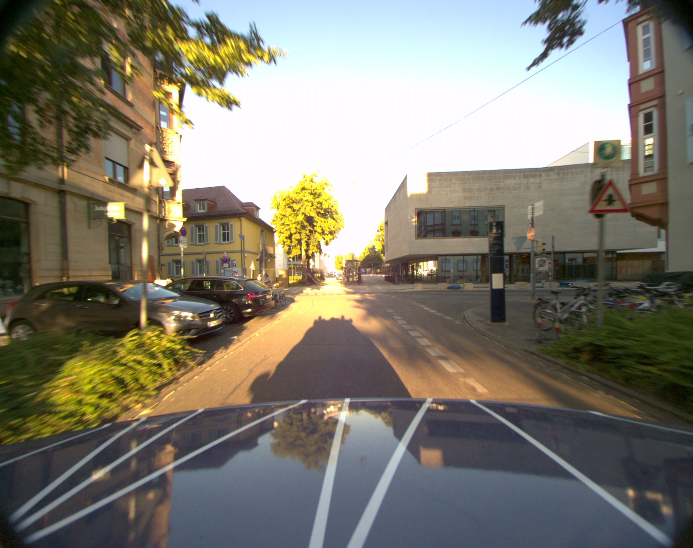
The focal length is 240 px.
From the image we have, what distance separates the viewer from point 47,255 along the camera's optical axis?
790 centimetres

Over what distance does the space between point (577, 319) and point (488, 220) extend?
35.1 meters

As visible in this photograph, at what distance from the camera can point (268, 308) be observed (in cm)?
824

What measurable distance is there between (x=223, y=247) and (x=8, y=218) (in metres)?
17.6

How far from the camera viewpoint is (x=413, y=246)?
2246 cm

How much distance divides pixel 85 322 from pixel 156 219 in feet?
30.1

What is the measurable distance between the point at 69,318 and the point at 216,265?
23137 mm

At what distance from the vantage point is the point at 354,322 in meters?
8.05

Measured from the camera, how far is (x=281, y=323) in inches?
333

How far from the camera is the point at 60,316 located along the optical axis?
16.2ft

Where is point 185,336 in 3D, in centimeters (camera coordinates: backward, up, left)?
(-504, -123, 337)

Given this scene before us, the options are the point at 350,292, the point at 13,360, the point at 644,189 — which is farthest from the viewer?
the point at 350,292

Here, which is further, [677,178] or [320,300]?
[320,300]

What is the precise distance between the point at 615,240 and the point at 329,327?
2744 cm

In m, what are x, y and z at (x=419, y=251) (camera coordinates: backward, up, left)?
(-22.46, 2.35, -6.59)

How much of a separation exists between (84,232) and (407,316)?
40.1 feet

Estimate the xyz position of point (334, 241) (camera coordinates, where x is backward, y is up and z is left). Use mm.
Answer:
(-32929, 4716, 1812)

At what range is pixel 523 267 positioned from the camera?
4042 centimetres

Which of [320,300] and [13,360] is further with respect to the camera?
[320,300]

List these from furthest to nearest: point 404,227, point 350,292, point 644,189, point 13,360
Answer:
point 404,227, point 350,292, point 644,189, point 13,360

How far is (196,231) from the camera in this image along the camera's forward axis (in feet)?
87.7

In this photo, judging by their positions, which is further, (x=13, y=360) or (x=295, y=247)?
(x=295, y=247)

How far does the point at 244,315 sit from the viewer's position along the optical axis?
7.40 meters
